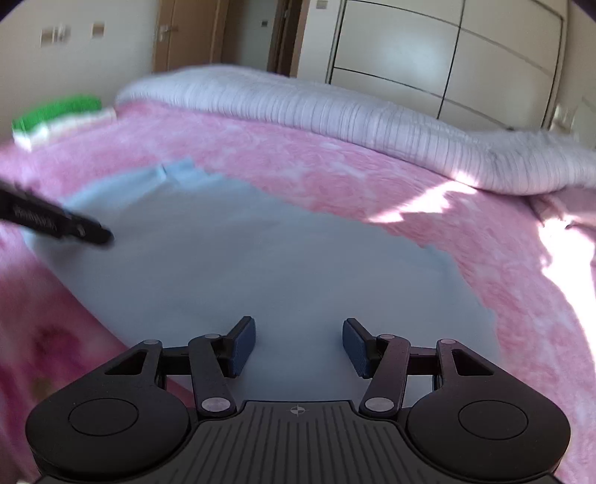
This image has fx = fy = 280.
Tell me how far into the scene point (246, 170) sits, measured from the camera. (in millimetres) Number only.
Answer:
449
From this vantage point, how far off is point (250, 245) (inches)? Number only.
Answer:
8.6
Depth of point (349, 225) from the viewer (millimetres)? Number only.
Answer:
276
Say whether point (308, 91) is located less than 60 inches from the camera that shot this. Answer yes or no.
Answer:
yes
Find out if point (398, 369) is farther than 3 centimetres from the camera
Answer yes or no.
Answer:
yes
